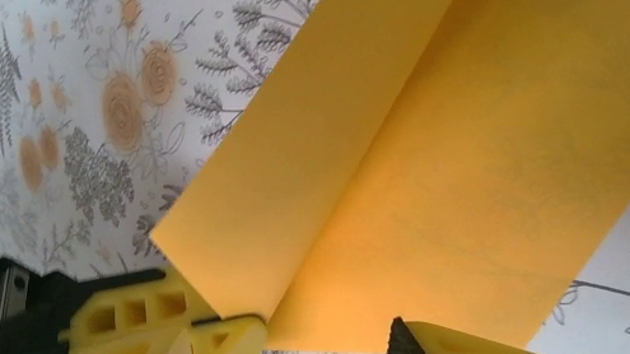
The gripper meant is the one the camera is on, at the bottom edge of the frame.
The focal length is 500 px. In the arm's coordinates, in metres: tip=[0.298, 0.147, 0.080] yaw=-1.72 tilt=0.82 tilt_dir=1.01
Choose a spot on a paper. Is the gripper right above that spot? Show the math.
Paper: at (451, 145)
Spot straight below the gripper: (451, 258)
Offset right in the picture: about -0.001 m
Offset up in the picture: about 0.031 m
Picture right, in the arm's axes = (cos(yaw), sin(yaw)) = (cos(-1.72), sin(-1.72)) = (-0.149, -0.989)
Picture up, in the arm's axes = (-sin(yaw), cos(yaw)) = (0.989, -0.149)
Move = offset right * picture right + offset up * picture up = -0.001 * (-0.149, -0.989) + 0.031 * (0.989, -0.149) = (0.031, -0.004) m
New position = tip + move = (0.298, 0.147) + (0.031, -0.004) = (0.329, 0.143) m
Length of the move = sqrt(0.031^2 + (-0.004)^2) = 0.031 m
Lined up (within 0.02 m)? 0.031 >= 0.02, so no
